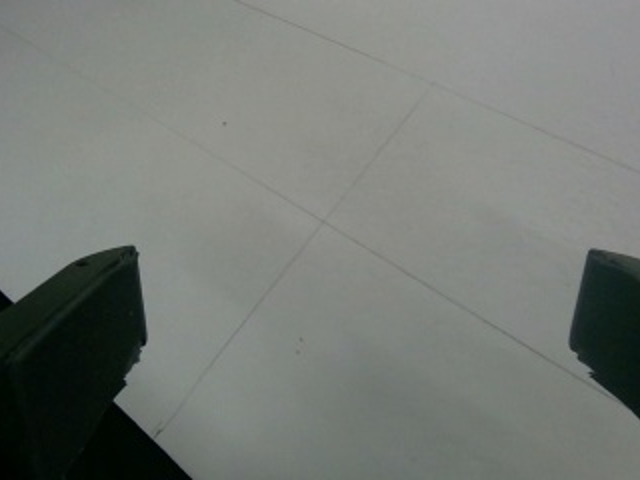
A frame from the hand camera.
[request] How far would I have to move to get from the spot at <483, 197> to the spot at <127, 87> in a straight line in centimeters? Leave out the unit.
[reply] 19.8
[request] Which object lies further away from the lens, the spot at <411, 265> or the spot at <127, 87>?
[reply] spot at <127, 87>
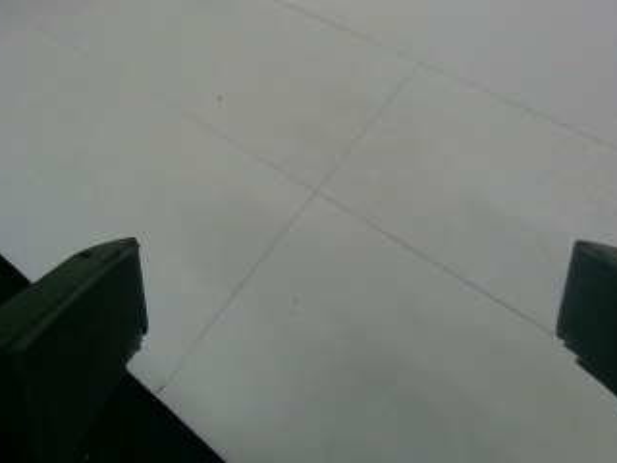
[request] How far would I have to move to get from the spot at <230, 157> to the spot at <74, 217> in a straight line in centimeters? Leave out the unit.
[reply] 8.1
[request] Which object lies further away from the lens, the spot at <74, 217> or the spot at <114, 411>?
[reply] spot at <74, 217>
